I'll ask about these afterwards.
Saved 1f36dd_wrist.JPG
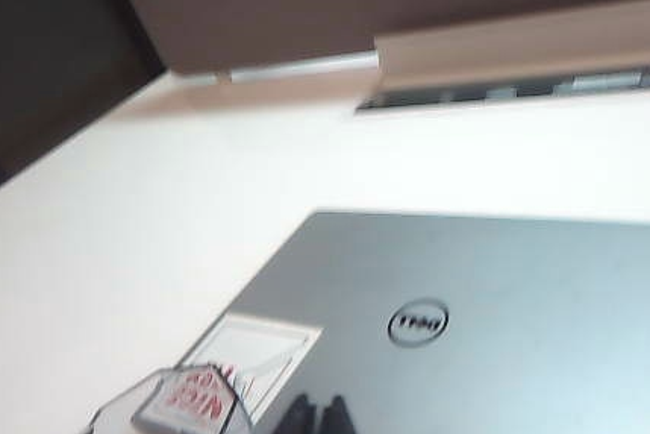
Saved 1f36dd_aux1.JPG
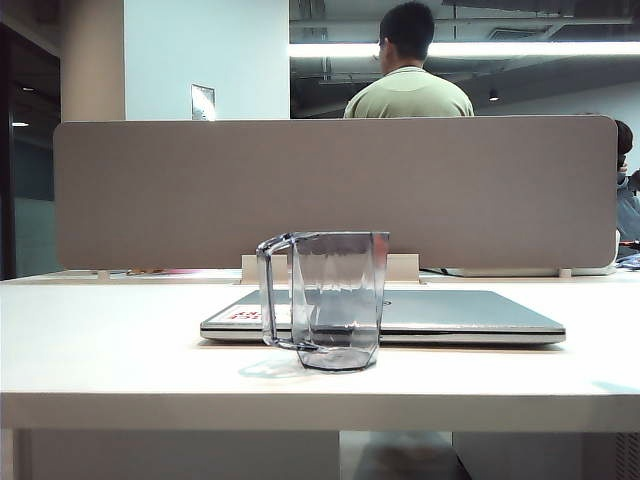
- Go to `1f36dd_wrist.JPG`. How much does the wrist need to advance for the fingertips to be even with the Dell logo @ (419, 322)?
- 25.7 cm
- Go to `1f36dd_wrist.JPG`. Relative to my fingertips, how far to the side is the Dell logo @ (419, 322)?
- right: 2.5 cm
